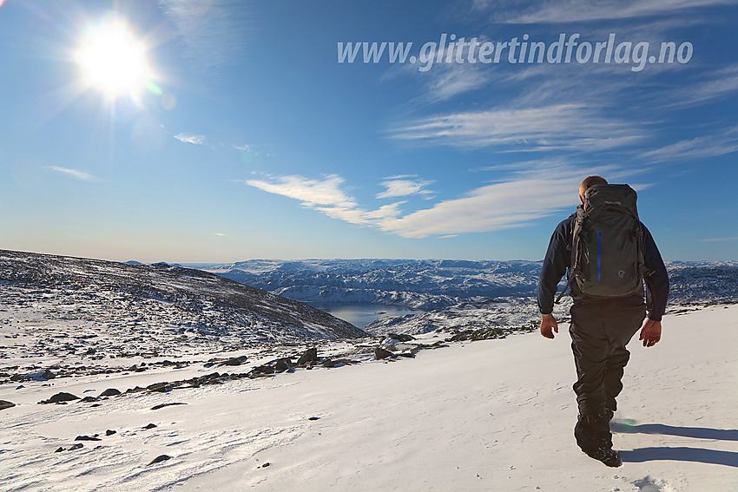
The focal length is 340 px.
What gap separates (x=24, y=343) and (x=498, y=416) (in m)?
24.9

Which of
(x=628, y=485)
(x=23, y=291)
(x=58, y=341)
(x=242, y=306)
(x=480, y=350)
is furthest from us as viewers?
(x=242, y=306)

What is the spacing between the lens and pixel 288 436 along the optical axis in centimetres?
373

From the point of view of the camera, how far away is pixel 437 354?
1097cm

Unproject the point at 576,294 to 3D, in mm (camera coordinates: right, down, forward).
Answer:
(1818, 427, 2941)

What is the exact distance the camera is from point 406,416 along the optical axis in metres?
4.12

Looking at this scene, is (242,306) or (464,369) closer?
(464,369)

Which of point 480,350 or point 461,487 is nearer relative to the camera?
point 461,487

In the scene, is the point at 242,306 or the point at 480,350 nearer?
the point at 480,350

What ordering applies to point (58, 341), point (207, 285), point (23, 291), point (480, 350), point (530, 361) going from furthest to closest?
point (207, 285) → point (23, 291) → point (58, 341) → point (480, 350) → point (530, 361)

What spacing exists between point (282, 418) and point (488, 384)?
3.10 m

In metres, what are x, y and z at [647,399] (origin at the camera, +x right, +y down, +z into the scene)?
(3.06, 1.69, 3.68)

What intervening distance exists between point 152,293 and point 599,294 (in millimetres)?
43281

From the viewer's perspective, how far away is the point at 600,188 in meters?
2.88

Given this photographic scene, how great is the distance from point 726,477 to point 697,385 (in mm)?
2407

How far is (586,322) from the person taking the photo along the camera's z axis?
286 cm

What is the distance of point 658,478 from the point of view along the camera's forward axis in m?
2.19

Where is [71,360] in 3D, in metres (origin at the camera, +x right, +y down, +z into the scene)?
(-14.04, 5.41, 15.82)

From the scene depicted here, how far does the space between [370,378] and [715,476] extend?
5.80 metres

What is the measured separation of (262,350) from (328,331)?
68.6 feet

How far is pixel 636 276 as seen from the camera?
274cm

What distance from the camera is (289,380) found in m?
8.17

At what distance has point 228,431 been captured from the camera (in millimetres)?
4086
